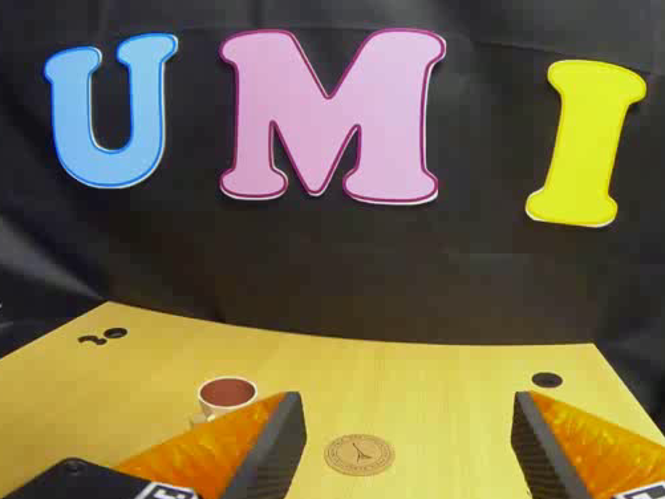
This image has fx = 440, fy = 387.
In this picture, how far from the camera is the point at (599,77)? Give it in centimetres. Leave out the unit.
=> 53.4
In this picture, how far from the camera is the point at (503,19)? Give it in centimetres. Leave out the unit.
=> 53.7
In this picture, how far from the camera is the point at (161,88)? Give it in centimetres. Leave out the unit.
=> 67.9
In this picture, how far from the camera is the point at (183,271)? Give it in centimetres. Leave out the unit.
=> 82.1
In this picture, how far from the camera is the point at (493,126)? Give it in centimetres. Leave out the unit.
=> 60.7
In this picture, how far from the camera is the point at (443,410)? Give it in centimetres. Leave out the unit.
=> 56.2
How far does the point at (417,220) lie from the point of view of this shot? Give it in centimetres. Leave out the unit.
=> 69.1
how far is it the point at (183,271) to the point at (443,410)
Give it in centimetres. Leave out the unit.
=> 56.1
